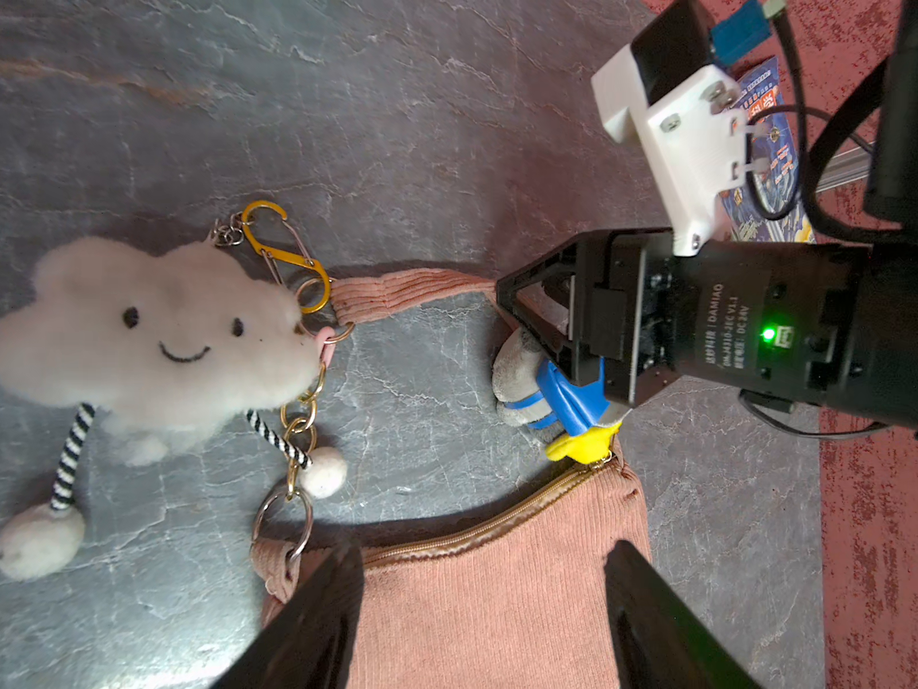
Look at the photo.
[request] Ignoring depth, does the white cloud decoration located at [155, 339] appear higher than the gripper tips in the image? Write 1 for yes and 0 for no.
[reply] 1.
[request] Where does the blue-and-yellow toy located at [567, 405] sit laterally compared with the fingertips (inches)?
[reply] 2 in right.
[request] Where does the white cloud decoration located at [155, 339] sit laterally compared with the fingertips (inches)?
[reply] 5 in left.
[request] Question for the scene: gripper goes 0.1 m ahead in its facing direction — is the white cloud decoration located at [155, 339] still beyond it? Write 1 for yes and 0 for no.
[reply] 0
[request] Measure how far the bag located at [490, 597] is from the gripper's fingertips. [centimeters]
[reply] 16 cm.
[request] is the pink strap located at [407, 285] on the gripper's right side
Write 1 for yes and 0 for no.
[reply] 0
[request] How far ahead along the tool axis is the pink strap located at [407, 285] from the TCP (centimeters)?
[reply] 15 cm.
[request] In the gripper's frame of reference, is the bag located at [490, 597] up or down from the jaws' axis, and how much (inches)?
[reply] 5 in down.
